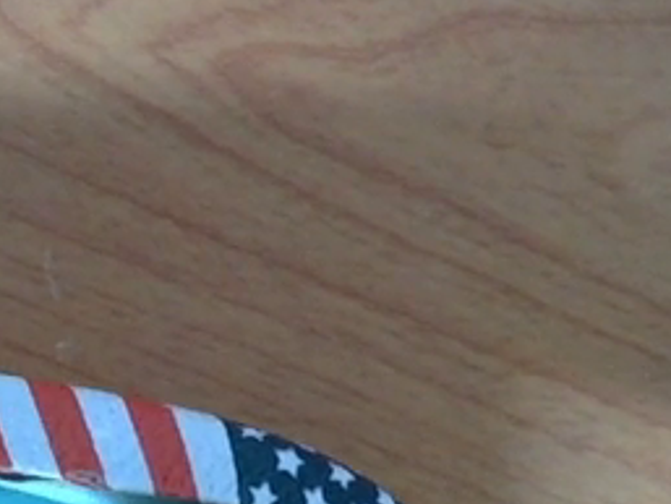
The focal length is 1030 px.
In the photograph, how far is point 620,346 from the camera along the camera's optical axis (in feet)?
0.402

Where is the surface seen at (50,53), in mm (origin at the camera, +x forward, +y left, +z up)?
(133, 38, 26)

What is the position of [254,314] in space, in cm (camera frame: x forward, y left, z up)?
(13.1, 1.1, -0.8)

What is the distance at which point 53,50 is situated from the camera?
0.436 ft

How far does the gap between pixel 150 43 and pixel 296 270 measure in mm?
35

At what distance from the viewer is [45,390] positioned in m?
0.092

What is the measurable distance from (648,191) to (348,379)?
1.63 inches

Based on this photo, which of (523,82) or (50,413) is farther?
(523,82)

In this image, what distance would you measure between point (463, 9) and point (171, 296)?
51mm

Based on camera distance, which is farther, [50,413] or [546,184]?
[546,184]

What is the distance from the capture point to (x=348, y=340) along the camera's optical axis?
0.422 feet

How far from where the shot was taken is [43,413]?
90mm

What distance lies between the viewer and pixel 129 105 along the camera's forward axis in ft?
0.431

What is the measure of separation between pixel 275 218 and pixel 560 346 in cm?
3.7

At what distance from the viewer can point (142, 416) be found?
0.092 meters

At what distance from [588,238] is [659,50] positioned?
0.022 metres

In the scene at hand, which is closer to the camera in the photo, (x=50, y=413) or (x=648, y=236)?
(x=50, y=413)

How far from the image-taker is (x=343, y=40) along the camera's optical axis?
0.125 m

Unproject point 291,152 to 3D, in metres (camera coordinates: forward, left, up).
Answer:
(0.128, 0.006, 0.012)

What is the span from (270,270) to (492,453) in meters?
0.035

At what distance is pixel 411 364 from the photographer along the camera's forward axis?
0.127 m
